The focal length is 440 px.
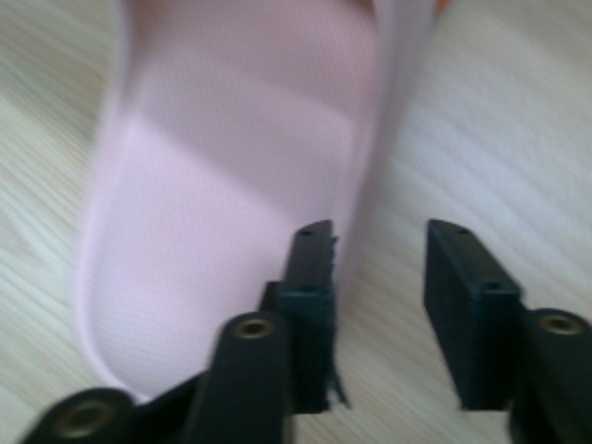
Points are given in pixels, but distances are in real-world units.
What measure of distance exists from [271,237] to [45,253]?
3.24 inches

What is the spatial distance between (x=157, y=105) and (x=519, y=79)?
0.149m

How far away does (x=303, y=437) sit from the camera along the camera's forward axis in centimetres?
15.6

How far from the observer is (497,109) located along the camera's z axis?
17.3cm

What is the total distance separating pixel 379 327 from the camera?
0.161m

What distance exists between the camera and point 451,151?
171 mm

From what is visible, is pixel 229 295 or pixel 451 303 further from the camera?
pixel 229 295

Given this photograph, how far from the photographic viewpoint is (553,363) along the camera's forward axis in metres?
0.056

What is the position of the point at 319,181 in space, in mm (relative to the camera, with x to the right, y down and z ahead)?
(10, -16, 170)

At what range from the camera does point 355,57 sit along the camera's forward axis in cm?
17.7

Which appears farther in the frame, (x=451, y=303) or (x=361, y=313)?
(x=361, y=313)

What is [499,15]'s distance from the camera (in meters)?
0.179

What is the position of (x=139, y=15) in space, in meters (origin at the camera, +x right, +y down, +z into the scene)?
(-0.063, -0.084, 0.183)

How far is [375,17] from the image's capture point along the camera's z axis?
17.7cm

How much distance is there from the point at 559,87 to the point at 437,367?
12.8 cm

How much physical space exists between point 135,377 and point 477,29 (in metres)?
0.193

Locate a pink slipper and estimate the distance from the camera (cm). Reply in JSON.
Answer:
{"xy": [229, 165], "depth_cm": 17.2}
